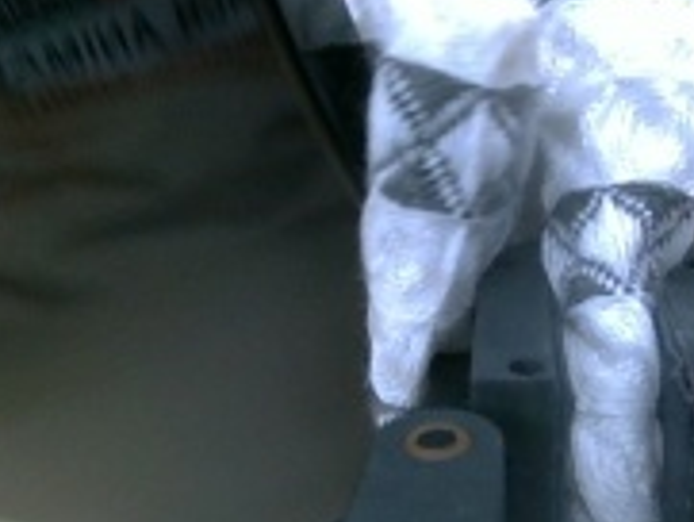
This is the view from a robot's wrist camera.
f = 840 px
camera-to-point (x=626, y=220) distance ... 0.08 m.
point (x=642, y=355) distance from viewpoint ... 0.08 m.
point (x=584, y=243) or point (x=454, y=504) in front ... Point (x=454, y=504).
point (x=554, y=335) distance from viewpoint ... 0.08 m.
